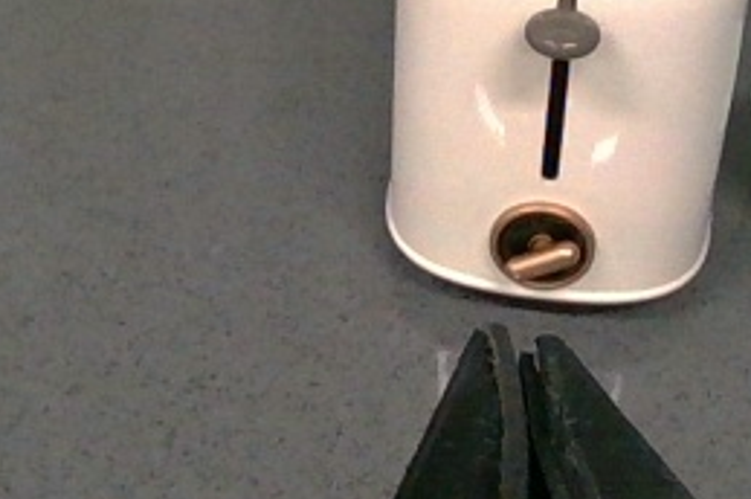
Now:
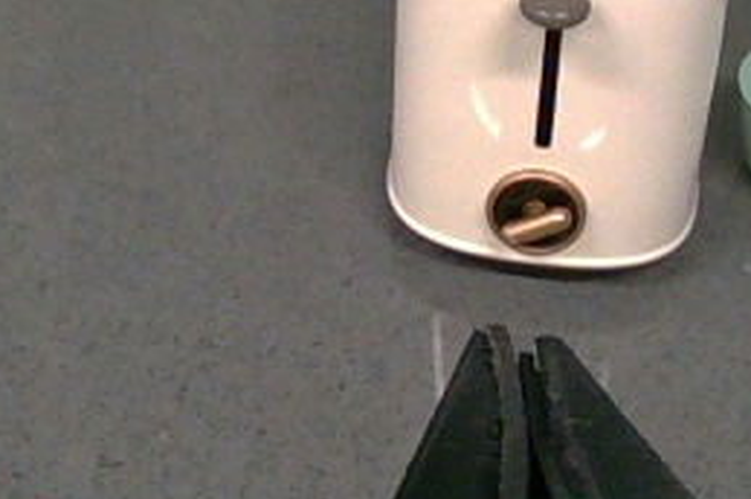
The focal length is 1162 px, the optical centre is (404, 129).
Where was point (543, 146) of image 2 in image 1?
[550, 178]
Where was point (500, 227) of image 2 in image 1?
[504, 261]
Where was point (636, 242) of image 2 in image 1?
[647, 276]
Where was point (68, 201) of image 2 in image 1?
[54, 229]
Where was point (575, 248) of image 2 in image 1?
[583, 282]
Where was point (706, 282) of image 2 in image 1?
[719, 316]
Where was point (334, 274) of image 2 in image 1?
[331, 308]
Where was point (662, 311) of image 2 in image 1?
[674, 348]
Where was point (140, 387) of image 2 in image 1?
[126, 433]
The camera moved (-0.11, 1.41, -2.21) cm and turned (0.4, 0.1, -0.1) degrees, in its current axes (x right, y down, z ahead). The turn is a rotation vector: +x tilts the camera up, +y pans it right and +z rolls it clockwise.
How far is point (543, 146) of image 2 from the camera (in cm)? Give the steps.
Match in image 1: (550, 178)
Lens distortion: small
Corrected for the turn = (550, 178) rotated by (-0.4, -0.1, 0.1) degrees = (548, 186)
Parallax in y = 186 - 146 = 40 px
Pixels from centre = 186 - 129 = 57 px
Depth = (focal length * move down - pixels from centre * move ahead) / parallax = (1162 * 1.41 - 57 * (-2.21)) / 40 = (1638.42 - (-125.97)) / 40 = 1764.39 / 40 = 44.1 cm
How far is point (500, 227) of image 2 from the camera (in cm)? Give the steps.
Match in image 1: (504, 261)
Lens distortion: small
Corrected for the turn = (504, 261) rotated by (-0.4, -0.1, 0.1) degrees = (502, 269)
Parallax in y = 269 - 227 = 42 px
Pixels from centre = 269 - 129 = 140 px
Depth = (focal length * move down - pixels from centre * move ahead) / parallax = (1162 * 1.41 - 140 * (-2.21)) / 42 = (1638.42 - (-309.4)) / 42 = 1947.82 / 42 = 46.4 cm
